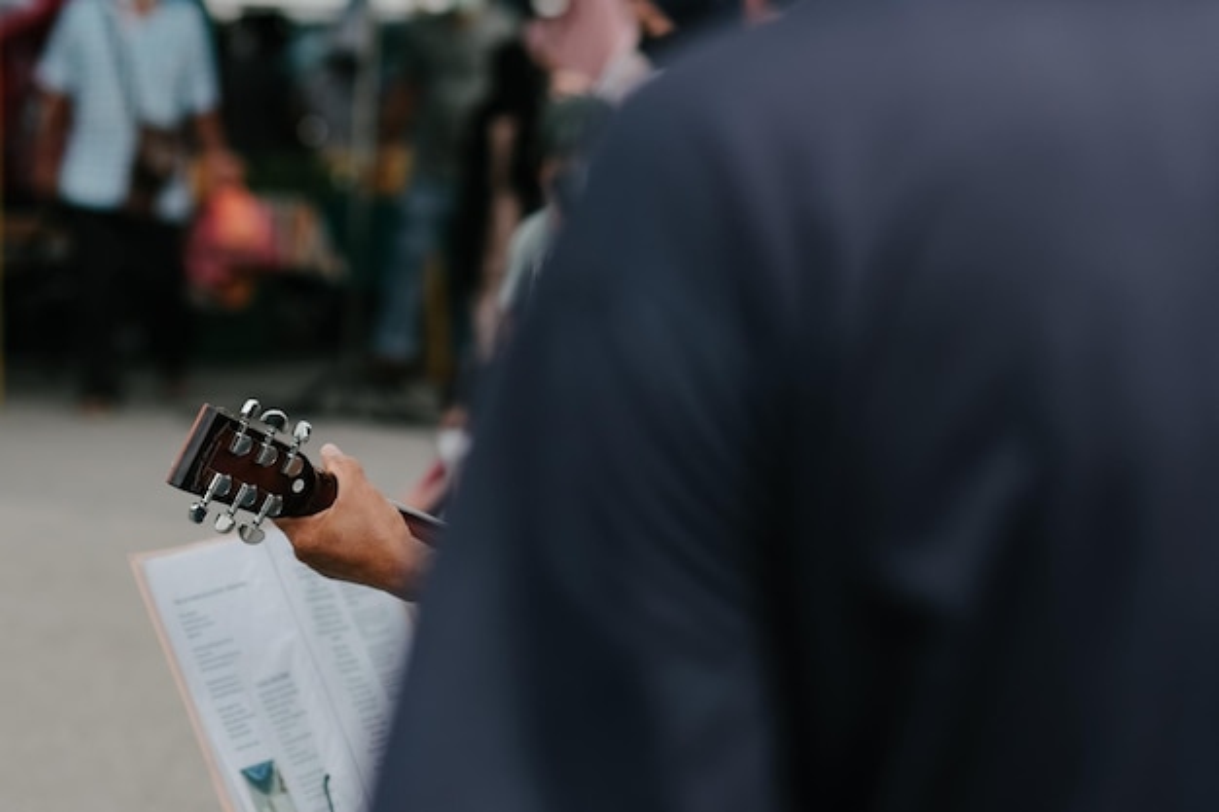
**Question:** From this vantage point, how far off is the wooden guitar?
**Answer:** around 2.92 m

